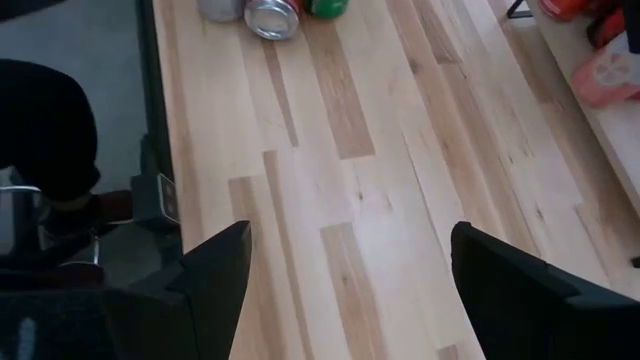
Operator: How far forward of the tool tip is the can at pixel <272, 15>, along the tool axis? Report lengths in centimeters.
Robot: Estimated 33.7 cm.
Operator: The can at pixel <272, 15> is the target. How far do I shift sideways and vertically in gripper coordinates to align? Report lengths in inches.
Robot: Move 2.9 in left and 4.2 in up.
